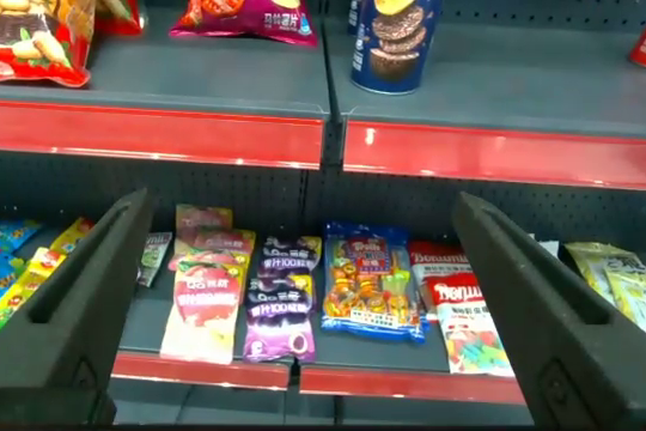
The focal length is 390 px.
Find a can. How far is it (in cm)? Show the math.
Position in the image: (397, 22)
Edges: (356, 38), (427, 49)
Span in the image = √((427 − 356)² + (49 − 38)²) = 72 px
Physical span ≈ 6.1 cm
Depth = focal length × physical span ÷ span in the image = 390 × 6.1 ÷ 72 = 33.0 cm
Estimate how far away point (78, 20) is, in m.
0.351
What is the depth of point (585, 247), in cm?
78.1
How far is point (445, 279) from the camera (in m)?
0.675
